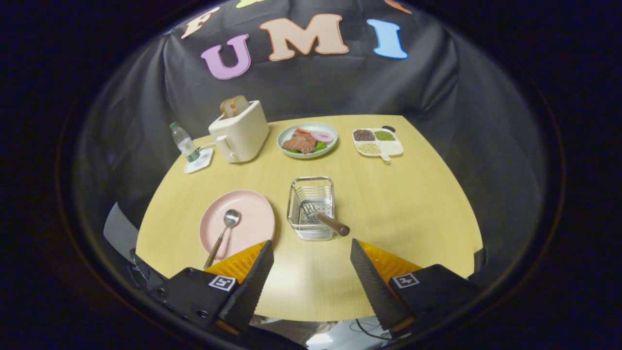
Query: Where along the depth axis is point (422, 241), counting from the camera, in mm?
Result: 260 millimeters, roughly.
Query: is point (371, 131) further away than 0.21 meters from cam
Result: yes
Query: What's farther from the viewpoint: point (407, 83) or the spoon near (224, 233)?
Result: Point (407, 83) sits farther back.
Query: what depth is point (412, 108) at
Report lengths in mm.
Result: Close to 590 millimeters.
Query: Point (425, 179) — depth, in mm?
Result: It's roughly 369 millimeters from the lens.
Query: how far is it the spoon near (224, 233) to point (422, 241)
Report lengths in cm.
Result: Just about 44.9 centimeters.
